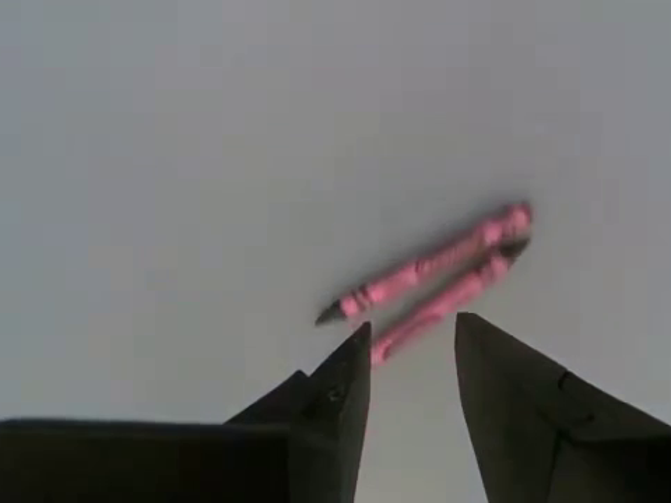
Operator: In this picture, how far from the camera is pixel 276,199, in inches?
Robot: 7.1
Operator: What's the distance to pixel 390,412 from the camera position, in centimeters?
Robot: 19.9
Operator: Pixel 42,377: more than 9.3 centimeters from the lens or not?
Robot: yes
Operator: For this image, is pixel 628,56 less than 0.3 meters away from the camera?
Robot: yes
